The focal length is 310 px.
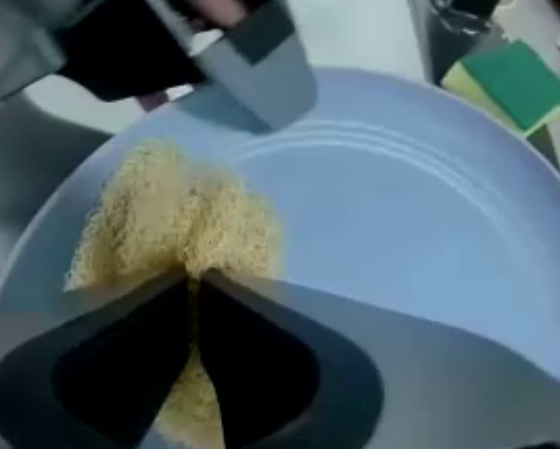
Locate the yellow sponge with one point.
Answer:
(166,216)

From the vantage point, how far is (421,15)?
0.236m

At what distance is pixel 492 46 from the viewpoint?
0.738 feet

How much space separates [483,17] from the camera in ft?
0.735

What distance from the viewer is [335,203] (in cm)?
14.2

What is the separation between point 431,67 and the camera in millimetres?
214

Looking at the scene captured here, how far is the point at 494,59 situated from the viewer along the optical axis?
0.180 metres

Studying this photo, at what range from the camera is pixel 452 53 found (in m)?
0.217

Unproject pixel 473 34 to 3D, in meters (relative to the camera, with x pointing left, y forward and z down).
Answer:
(-0.174, 0.226, -0.145)

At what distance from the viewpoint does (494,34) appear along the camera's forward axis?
0.754 feet
